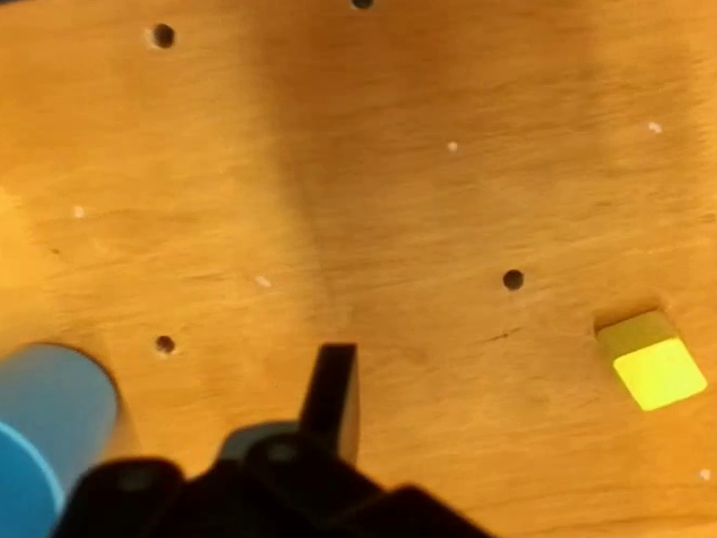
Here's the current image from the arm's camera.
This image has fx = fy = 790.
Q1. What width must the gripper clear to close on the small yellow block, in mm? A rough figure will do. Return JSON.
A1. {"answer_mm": 30}

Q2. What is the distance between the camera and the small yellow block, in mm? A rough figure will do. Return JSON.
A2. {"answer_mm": 330}

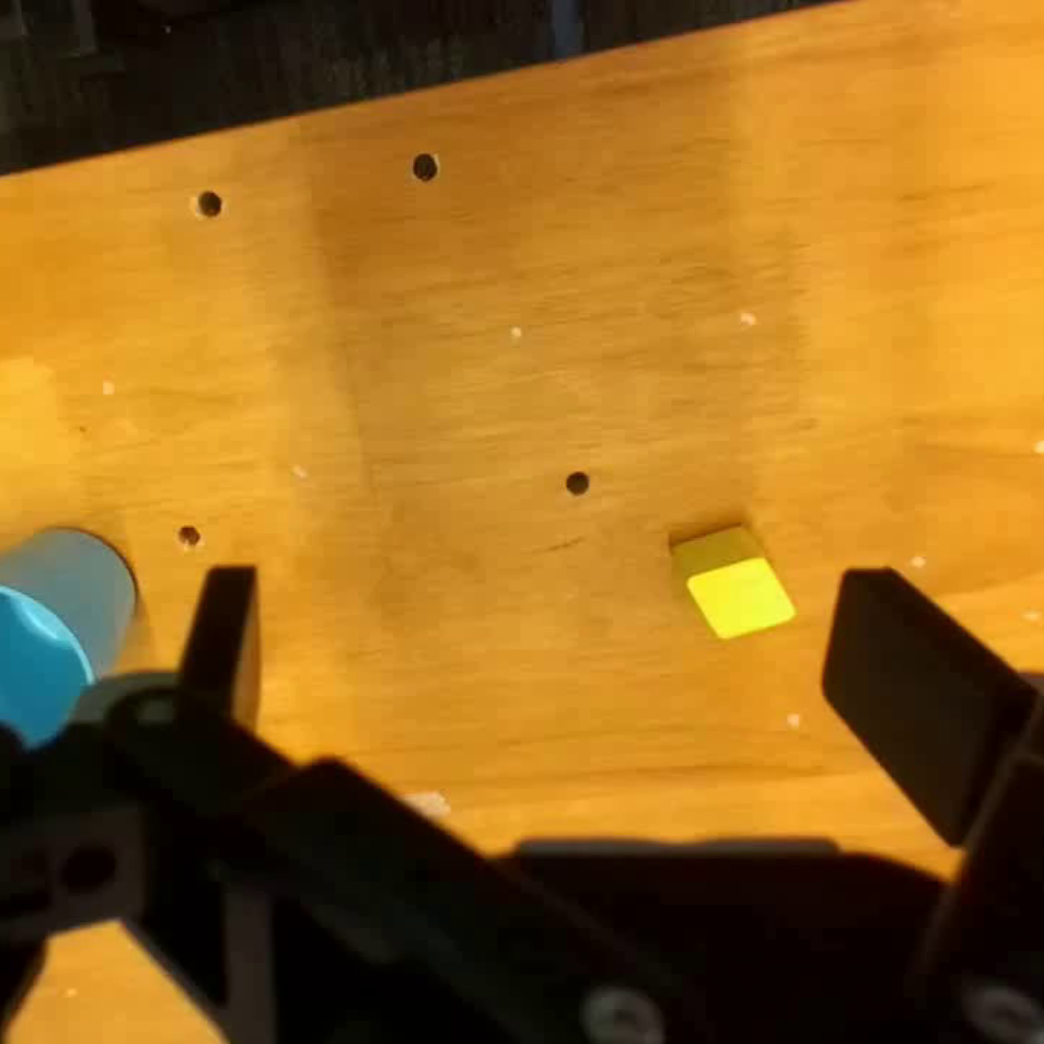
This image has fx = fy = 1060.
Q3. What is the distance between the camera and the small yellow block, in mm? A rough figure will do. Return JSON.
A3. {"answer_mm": 396}

